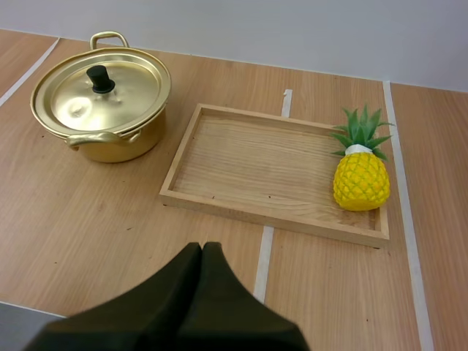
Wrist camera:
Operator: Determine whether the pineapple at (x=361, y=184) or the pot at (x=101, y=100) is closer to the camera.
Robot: the pineapple
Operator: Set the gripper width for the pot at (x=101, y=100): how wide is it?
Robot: 6.6 in
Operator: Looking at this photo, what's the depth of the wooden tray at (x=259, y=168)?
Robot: 14.6 in
